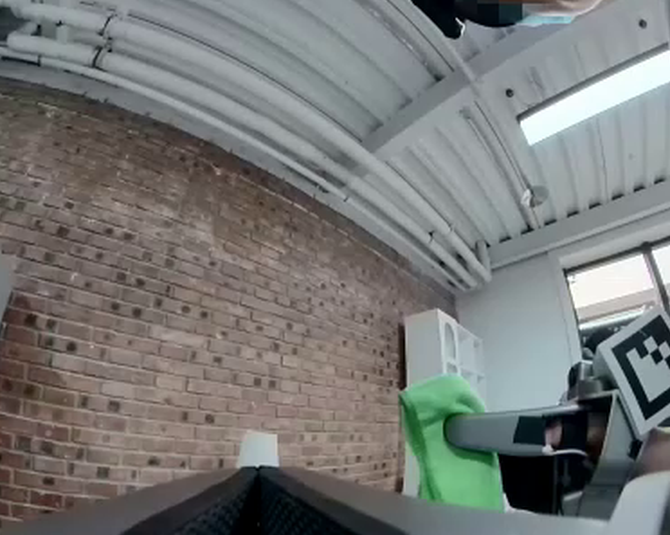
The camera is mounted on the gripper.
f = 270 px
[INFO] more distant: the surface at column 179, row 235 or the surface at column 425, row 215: The surface at column 425, row 215.
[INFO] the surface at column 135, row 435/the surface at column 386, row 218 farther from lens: The surface at column 386, row 218.
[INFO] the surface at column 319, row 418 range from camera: 48.6 in.
